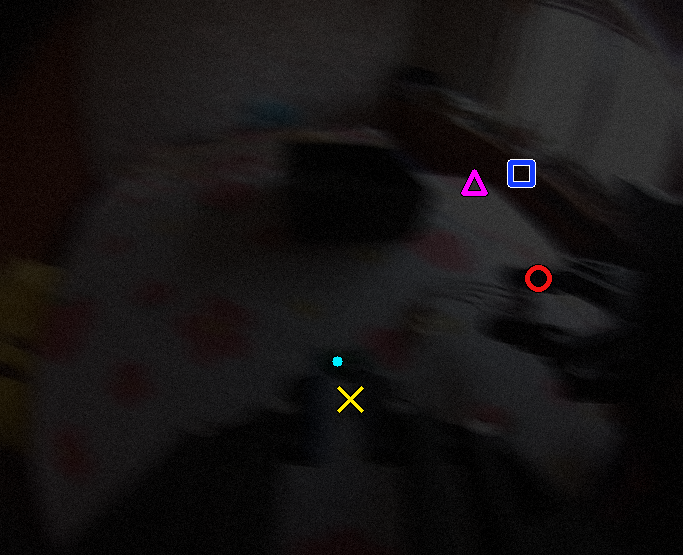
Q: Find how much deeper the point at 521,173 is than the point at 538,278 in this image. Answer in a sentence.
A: The gap is 86.2 cm.
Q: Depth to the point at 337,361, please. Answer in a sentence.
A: It's 12.5 cm away.
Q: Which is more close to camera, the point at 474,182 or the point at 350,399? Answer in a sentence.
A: The point at 350,399 is nearer.
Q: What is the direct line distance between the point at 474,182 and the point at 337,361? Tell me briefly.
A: Around 47.2 cm.
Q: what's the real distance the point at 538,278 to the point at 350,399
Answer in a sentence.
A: The distance is about 17.0 cm.
